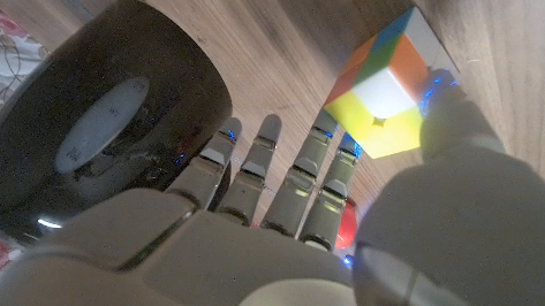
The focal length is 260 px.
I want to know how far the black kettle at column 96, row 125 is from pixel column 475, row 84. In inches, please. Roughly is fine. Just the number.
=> 10
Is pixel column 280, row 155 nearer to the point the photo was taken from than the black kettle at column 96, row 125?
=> No.
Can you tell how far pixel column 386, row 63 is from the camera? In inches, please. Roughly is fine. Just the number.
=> 4
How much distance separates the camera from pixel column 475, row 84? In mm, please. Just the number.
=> 143
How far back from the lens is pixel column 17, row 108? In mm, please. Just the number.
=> 227
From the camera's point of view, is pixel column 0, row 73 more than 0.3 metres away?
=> Yes.
